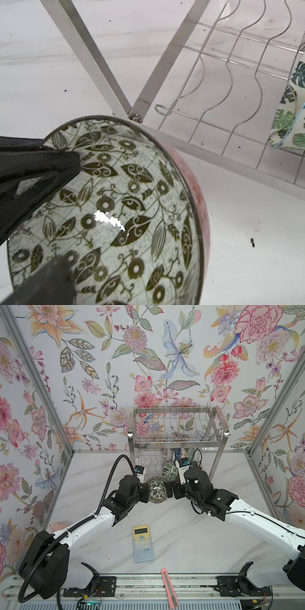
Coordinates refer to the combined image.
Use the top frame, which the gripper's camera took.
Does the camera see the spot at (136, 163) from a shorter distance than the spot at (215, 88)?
Yep
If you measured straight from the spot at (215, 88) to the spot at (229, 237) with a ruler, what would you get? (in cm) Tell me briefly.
approx 17.3 centimeters
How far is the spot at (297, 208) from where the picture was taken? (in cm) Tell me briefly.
Roughly 32.5 centimeters from the viewpoint.
